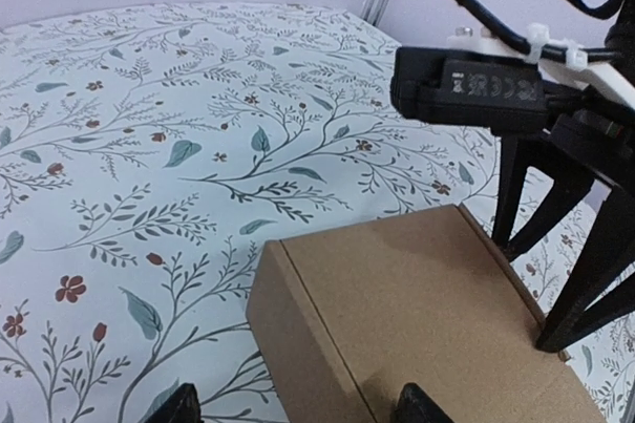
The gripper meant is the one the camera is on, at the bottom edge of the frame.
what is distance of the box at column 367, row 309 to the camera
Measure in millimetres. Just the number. 120
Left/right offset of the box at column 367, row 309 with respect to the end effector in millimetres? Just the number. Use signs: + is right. +24
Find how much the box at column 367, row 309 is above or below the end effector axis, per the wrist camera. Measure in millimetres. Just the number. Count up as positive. +8
